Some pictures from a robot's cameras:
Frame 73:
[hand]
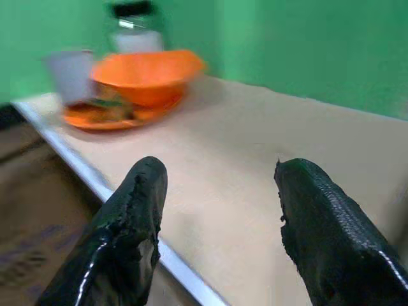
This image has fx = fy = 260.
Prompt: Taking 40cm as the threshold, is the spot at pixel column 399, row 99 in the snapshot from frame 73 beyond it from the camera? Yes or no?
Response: No

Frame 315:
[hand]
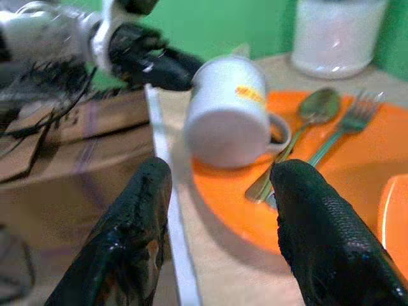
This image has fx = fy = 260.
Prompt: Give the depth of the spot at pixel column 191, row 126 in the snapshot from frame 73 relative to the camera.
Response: 38cm

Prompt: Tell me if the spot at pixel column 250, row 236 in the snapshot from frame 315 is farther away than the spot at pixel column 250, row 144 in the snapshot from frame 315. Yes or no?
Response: No

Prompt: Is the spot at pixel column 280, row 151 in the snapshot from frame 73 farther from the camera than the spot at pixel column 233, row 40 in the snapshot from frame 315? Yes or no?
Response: No

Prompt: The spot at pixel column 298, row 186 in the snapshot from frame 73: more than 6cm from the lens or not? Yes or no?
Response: Yes

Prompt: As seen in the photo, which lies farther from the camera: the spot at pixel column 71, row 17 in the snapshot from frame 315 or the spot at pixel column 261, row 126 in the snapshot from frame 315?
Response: The spot at pixel column 71, row 17 in the snapshot from frame 315

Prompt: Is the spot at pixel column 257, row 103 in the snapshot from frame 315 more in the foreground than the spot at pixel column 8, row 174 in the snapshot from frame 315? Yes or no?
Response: Yes

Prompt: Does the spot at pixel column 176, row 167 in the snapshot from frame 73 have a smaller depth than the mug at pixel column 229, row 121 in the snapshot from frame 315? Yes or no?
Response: No

